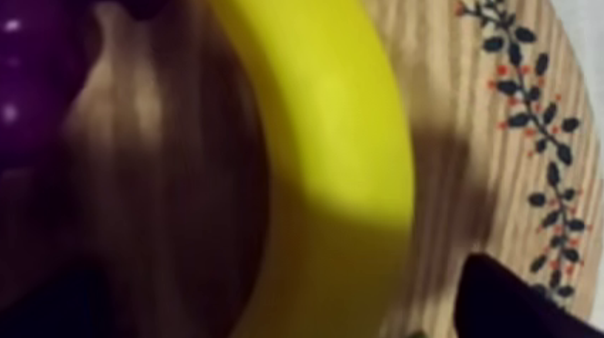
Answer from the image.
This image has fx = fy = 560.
Please determine how far apart the spot at [350, 91] and the spot at [574, 164] are. Give it in m. Number only. 0.095
depth from camera for the spot at [144, 111]
Give it in m. Number only. 0.129
Depth reading at the spot at [350, 91], in m? Number only. 0.106
Compare the depth of the banana at [337, 148] and the spot at [574, 164]. Which is farther? spot at [574, 164]
Depth of the spot at [422, 200] minus depth of the spot at [302, 91], in m? Number only. 0.049
Given the spot at [600, 264] and the spot at [235, 315], return the one farther from the camera. spot at [600, 264]
